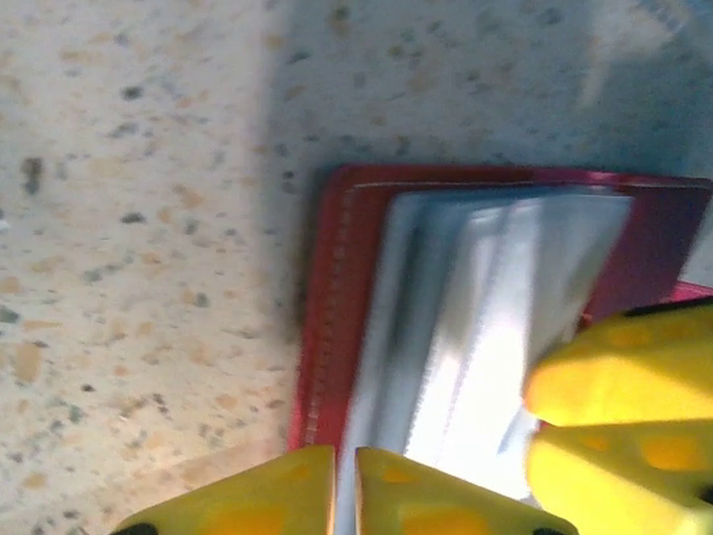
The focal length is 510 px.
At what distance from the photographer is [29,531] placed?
0.240ft

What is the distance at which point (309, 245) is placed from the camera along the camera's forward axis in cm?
8.8

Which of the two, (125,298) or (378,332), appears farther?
(378,332)

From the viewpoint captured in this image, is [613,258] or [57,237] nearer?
[57,237]

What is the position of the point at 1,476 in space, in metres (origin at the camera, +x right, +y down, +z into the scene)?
(-0.049, 0.029, 0.068)

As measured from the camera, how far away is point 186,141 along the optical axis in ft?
0.224

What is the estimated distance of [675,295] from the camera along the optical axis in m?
0.205

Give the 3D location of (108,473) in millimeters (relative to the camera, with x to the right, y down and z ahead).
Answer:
(-39, 33, 78)

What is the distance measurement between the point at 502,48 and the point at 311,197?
0.050 metres

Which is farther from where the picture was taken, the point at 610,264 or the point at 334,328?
the point at 610,264

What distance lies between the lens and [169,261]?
73 millimetres

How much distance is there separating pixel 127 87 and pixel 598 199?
11.0 cm

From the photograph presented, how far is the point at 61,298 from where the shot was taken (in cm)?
6.5

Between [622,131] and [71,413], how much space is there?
0.147 meters

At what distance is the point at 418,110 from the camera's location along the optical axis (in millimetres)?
93

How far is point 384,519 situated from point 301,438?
38mm

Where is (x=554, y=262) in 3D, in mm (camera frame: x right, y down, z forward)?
(47, -1, 125)

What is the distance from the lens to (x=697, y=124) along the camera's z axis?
17.5 centimetres

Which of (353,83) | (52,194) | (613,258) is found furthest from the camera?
(613,258)

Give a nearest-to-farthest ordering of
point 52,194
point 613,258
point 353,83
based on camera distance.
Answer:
point 52,194
point 353,83
point 613,258

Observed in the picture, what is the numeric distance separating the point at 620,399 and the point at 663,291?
73 mm

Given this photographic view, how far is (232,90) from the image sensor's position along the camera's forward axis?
0.070 meters
